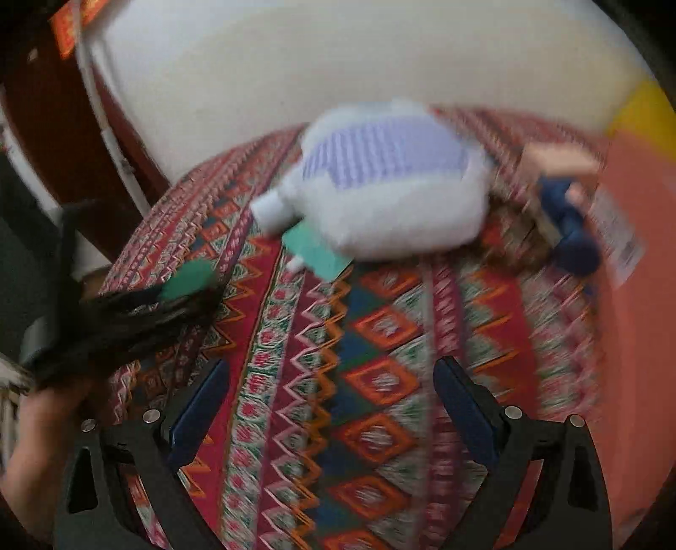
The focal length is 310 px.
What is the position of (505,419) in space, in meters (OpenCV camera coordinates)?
(0.040, 0.031, 0.066)

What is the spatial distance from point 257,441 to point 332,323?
8.6 centimetres

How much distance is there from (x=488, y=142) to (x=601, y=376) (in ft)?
0.823

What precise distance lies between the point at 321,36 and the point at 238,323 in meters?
0.522

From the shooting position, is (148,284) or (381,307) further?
(148,284)

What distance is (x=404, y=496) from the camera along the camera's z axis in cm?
12.6

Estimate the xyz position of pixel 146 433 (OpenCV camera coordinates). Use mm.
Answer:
(-47, 32, 57)

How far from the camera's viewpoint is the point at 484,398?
0.075m

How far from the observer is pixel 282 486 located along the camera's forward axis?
0.465 feet

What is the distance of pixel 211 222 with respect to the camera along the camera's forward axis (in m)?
0.295

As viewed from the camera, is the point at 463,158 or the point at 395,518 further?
the point at 463,158

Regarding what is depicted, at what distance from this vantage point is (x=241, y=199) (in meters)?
0.304

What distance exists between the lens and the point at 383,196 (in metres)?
0.174

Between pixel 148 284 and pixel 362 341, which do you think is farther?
pixel 148 284

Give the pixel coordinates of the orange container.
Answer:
(634, 296)

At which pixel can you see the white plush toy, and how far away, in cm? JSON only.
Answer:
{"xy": [393, 191], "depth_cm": 17.3}

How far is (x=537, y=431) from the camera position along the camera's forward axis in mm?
61

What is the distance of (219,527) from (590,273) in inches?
11.27

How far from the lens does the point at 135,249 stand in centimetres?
32.0
